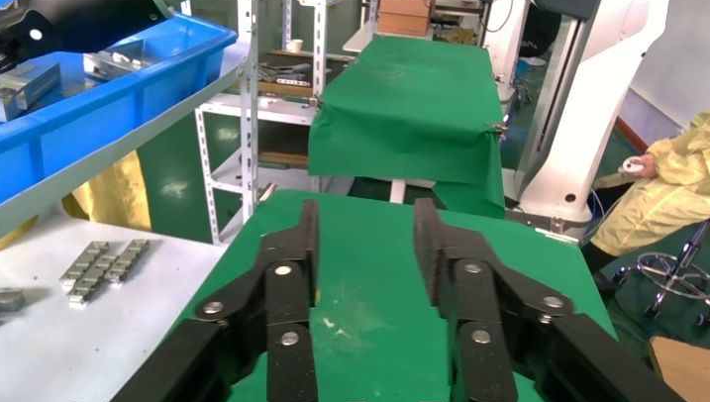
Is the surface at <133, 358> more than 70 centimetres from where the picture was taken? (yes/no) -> no
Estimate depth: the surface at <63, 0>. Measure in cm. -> ~31.1 centimetres
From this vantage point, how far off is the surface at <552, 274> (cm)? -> ~61.3 centimetres
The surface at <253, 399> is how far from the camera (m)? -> ~0.392 metres
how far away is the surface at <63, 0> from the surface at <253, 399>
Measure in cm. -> ~36.4 centimetres
